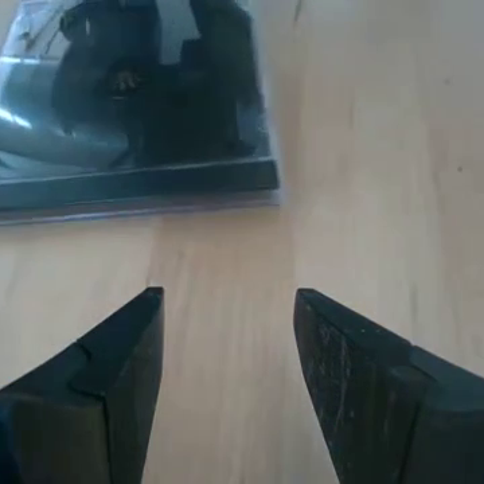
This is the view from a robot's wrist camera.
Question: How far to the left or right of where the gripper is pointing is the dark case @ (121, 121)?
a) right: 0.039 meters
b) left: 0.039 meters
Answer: b) left: 0.039 meters

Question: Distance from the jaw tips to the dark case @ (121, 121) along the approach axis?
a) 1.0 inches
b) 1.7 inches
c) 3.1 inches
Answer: c) 3.1 inches

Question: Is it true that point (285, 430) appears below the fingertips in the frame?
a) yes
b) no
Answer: a) yes

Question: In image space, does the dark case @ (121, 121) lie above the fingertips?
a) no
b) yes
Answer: b) yes

